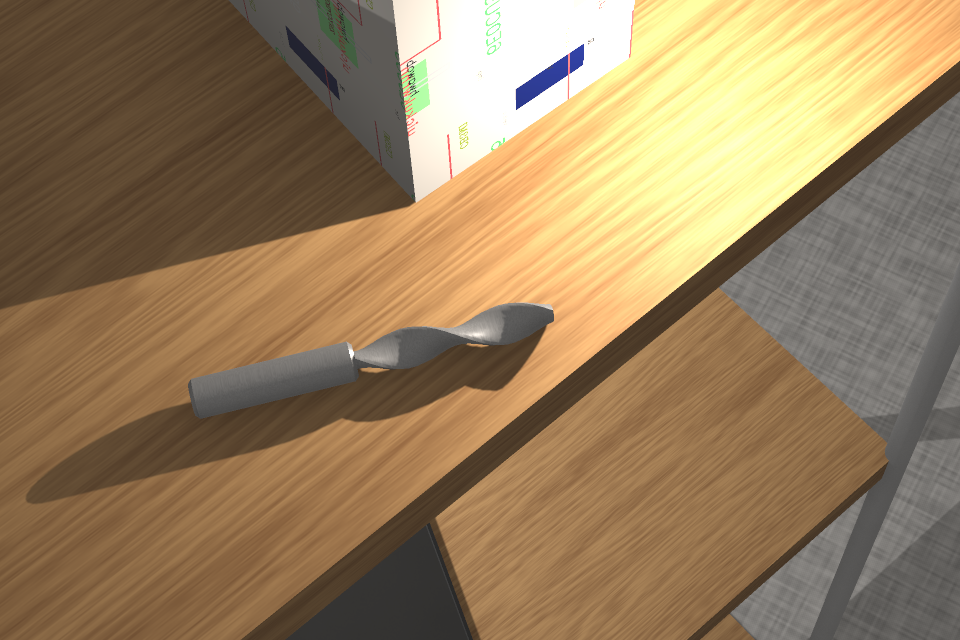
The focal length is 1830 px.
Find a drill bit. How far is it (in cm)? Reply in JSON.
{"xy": [348, 361], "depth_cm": 39.9}
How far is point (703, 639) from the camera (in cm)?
102.5
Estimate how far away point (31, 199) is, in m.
0.43
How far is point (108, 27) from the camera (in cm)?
45.5
